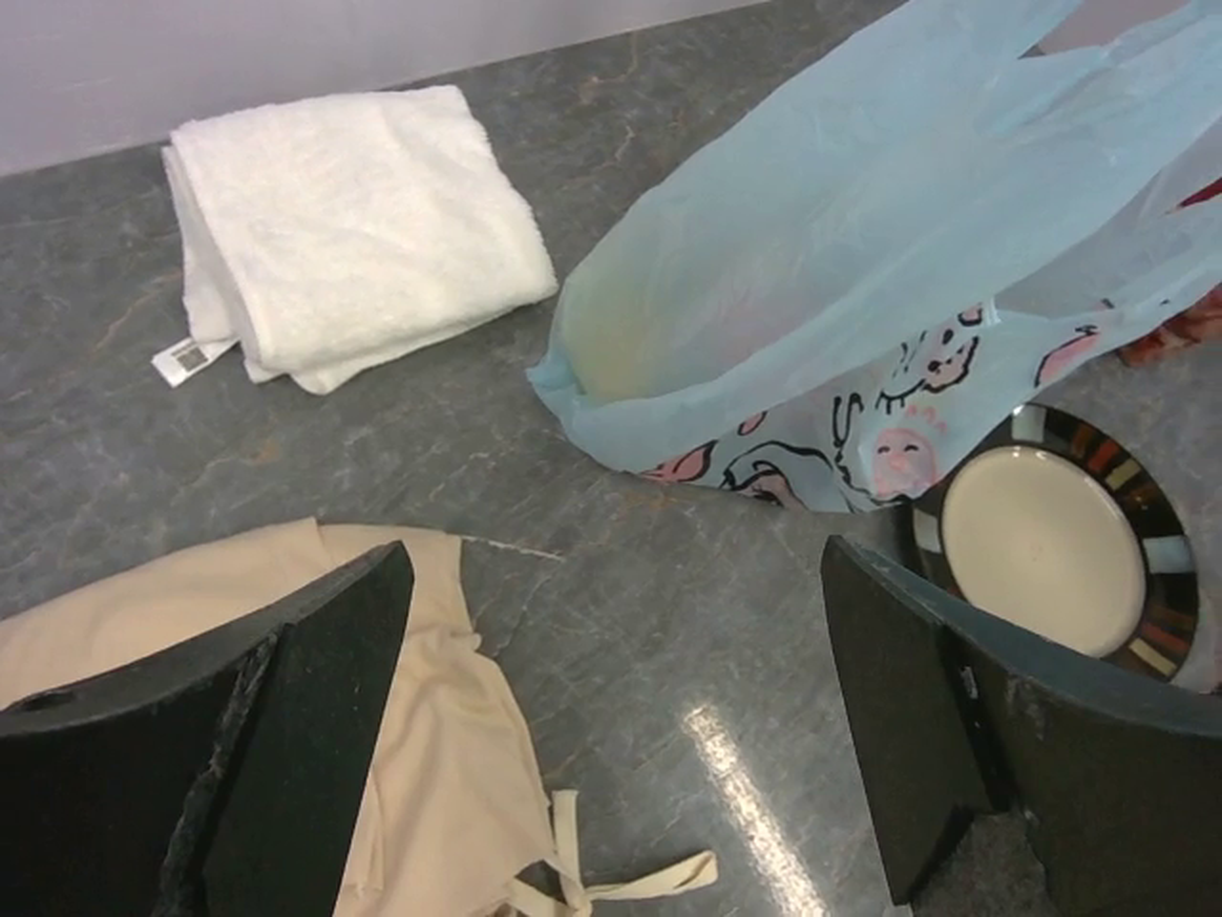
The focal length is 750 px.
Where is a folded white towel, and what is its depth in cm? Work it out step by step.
Position in the image: (342, 218)
Edge pixels: (184, 273), (524, 200)
Size in the image = sqrt((524 - 184)**2 + (273 - 200)**2) = 348 px
True size ~ 23.2 cm
Distance from the camera = focal length * true size / size in the image = 750 * 23.2 / 348 = 50.0 cm
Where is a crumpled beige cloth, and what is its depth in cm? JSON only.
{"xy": [428, 755], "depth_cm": 39.5}
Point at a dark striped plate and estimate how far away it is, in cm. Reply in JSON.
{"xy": [1165, 553], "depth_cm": 53.8}
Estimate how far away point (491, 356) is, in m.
0.525
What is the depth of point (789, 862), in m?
0.436
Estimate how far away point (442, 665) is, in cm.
41.4
